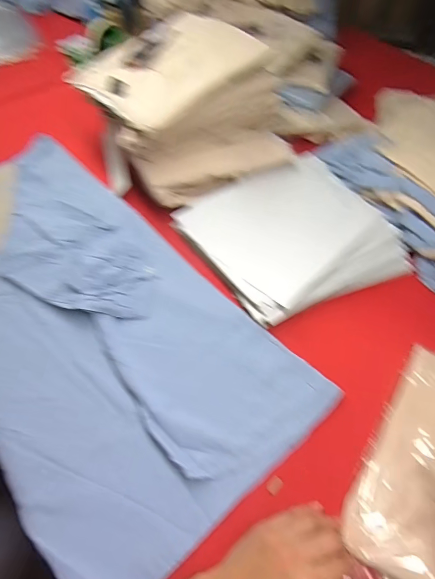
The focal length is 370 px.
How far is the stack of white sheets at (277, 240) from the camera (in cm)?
56.9
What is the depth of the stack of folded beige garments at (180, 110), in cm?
60.8
